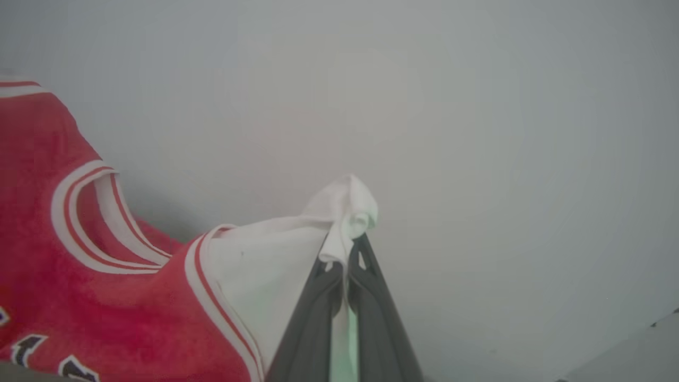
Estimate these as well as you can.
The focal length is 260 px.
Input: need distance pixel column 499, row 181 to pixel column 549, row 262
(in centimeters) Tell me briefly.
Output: Straight line: 12.7 cm.
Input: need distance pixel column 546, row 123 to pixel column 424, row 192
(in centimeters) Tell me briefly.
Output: Straight line: 13.4 cm.
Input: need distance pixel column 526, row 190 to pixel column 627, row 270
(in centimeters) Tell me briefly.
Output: Straight line: 15.9 cm.
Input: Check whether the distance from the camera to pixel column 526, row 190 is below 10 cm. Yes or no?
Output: No.
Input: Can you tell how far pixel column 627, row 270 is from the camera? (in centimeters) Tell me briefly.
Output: 28.1 cm from the camera.
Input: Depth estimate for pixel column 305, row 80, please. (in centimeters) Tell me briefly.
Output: The camera is 28.5 cm from pixel column 305, row 80.
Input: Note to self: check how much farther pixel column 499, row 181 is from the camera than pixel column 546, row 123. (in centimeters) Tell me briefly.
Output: Looks like 3.7 cm.
